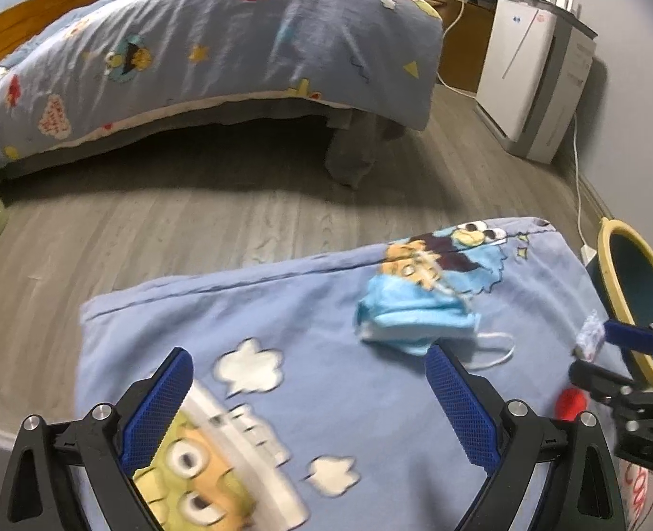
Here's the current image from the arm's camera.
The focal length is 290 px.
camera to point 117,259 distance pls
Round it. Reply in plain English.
The camera is separated from point 117,259 by 51 cm.
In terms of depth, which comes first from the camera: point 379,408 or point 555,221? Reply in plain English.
In the comparison between point 379,408 and point 555,221, the closer to the camera is point 379,408.
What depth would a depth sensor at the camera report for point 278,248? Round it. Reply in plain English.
The range from the camera to point 278,248 is 54 cm.
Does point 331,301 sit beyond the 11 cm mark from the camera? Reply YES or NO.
YES.
